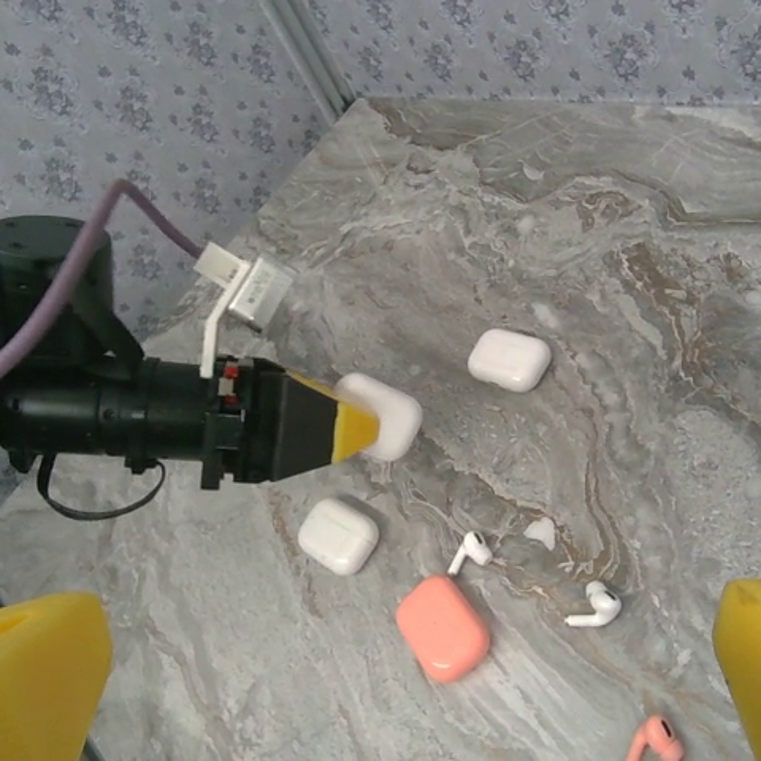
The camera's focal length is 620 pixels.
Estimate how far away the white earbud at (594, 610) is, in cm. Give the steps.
Actual size ≈ 2.5 cm
Opposite edges: (584, 626), (608, 591)
Size in pixels = √((608 − 584)² + (626 − 591)²) = 42 px
Depth = focal length × actual size / size in pixels = 620 × 2.5 / 42 = 36.9 cm
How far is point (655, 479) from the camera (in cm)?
38.4
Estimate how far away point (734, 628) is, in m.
0.090
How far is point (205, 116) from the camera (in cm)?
75.5
